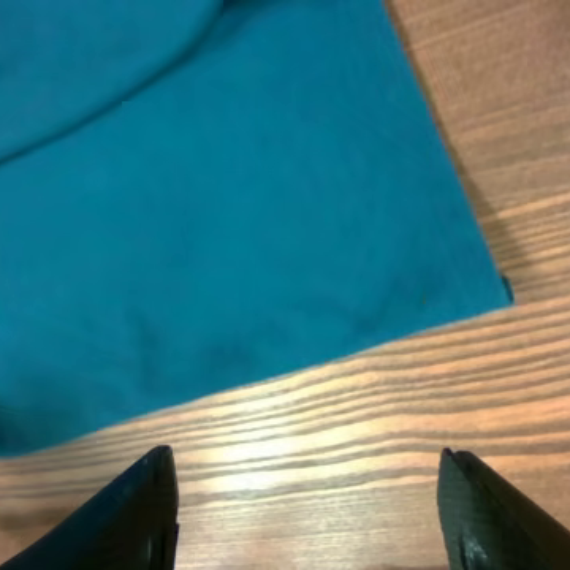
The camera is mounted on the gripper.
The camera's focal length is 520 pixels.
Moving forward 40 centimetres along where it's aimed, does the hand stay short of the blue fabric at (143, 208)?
nope

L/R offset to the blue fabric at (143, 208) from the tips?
113 millimetres to the left

